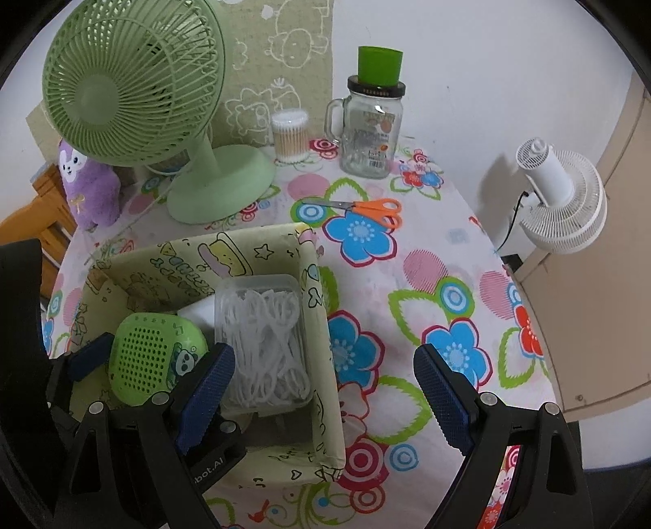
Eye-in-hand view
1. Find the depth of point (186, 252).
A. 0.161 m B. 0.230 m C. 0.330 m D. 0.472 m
A
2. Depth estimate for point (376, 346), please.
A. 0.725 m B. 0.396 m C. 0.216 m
C
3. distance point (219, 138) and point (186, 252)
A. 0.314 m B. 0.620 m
A
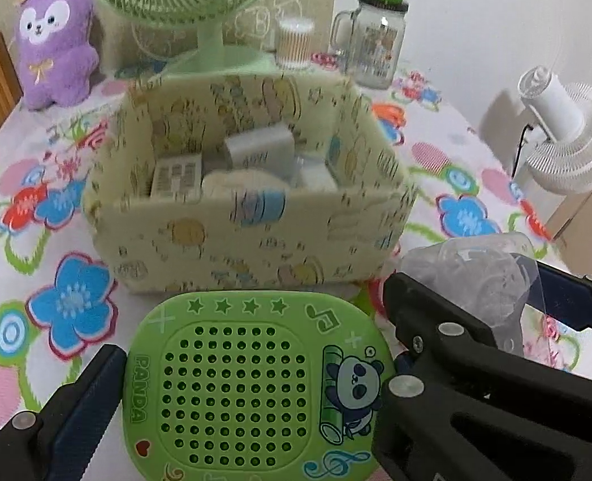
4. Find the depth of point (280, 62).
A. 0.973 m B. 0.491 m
B
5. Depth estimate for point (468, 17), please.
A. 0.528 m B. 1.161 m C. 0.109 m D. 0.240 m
A
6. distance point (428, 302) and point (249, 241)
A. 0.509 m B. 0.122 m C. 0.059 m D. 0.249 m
B
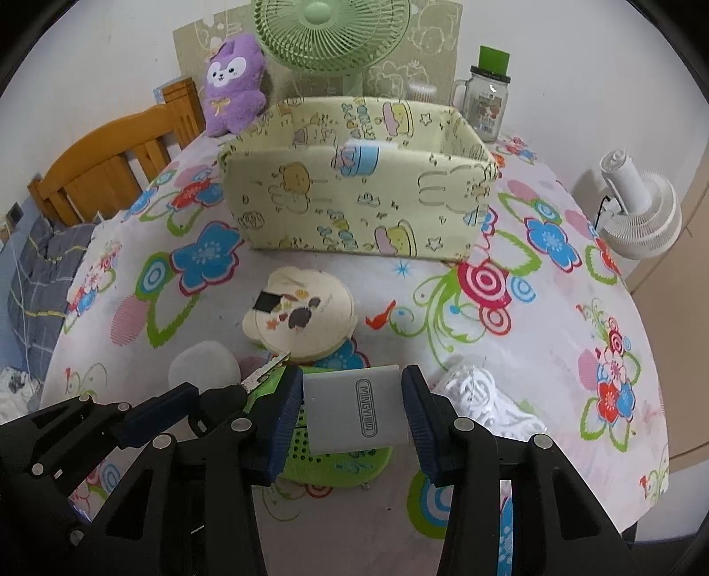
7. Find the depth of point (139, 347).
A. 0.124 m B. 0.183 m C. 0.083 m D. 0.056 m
B
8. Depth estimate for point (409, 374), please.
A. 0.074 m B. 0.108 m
B
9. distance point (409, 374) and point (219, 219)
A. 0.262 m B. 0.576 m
A
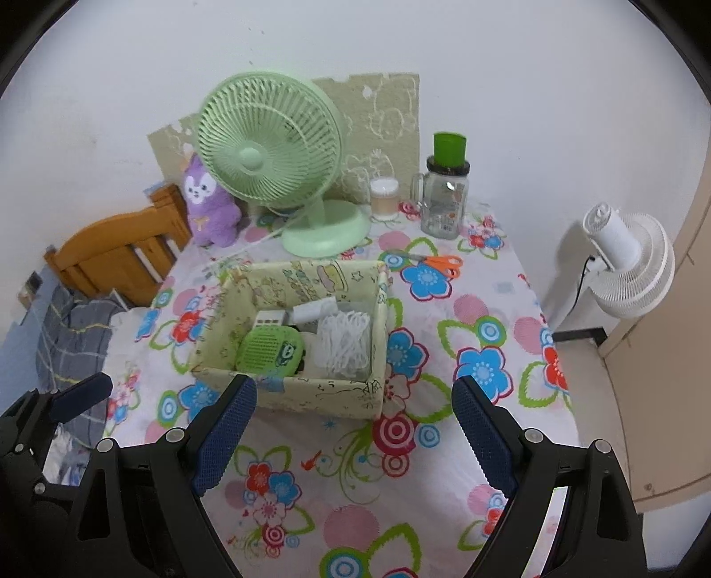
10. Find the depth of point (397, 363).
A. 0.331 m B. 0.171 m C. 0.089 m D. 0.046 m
A
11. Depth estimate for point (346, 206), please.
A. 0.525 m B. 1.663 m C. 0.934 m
A
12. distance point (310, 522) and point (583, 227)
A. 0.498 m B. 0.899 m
B
